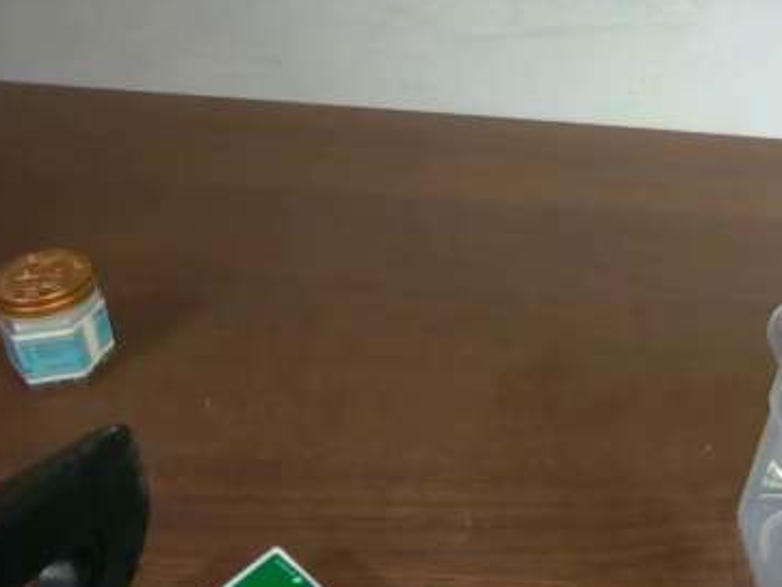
Please report the distance between the lens and the green label. Report lengths in centimetres. about 22.8 cm
Tell me the distance between the container at <48, 302> and the green label at <276, 566>. Report lengths in centimetres. about 15.9 cm
Find the depth of the container at <48, 302>. Report lengths in centimetres. about 29.9 cm
Whats the length of the container at <48, 302>
Report lengths in centimetres. about 5.9 cm
